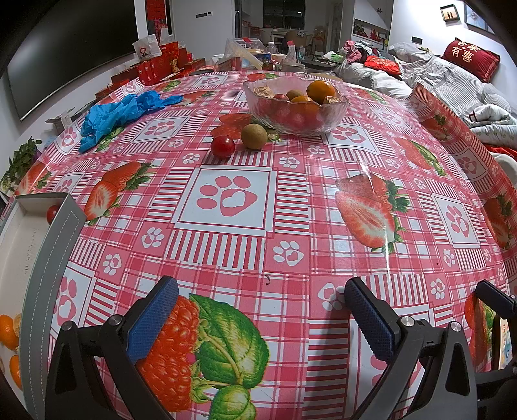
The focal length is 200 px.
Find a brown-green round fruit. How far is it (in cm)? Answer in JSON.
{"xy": [254, 136], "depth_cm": 17.8}
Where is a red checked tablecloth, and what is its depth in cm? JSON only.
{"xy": [226, 200], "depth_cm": 15.3}
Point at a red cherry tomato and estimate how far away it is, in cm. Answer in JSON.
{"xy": [223, 146], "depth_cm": 17.2}
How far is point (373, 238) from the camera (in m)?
0.133
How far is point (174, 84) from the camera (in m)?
0.383
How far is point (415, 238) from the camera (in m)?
0.131
